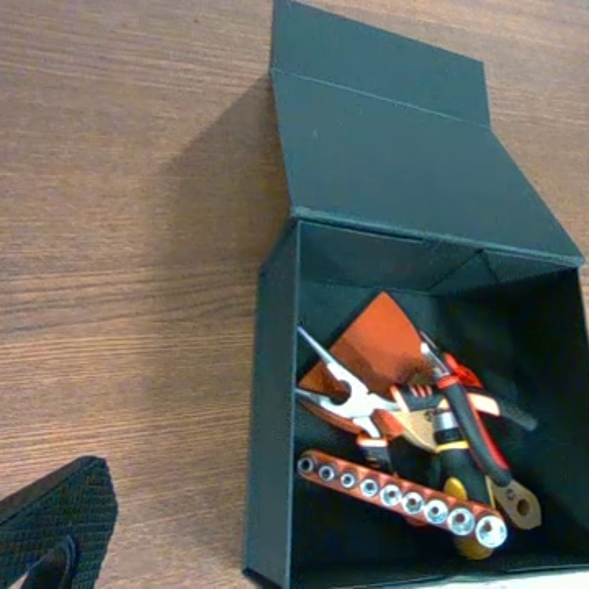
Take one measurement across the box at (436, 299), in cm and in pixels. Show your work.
True span ≈ 20.6 cm
Edge pixels: (259, 292), (582, 305)
Span in pixels = √((582 - 259)² + (305 - 292)²) = 323 px
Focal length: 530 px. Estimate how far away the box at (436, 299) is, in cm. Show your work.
Distance = focal length × true span / span in pixels = 530 × 20.6 / 323 = 33.8 cm
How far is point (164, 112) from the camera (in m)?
0.36
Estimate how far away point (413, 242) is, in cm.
31.0
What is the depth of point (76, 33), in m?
0.35
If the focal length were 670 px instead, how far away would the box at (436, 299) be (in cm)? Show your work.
Distance = focal length × true span / span in pixels = 670 × 20.6 / 323 = 42.7 cm
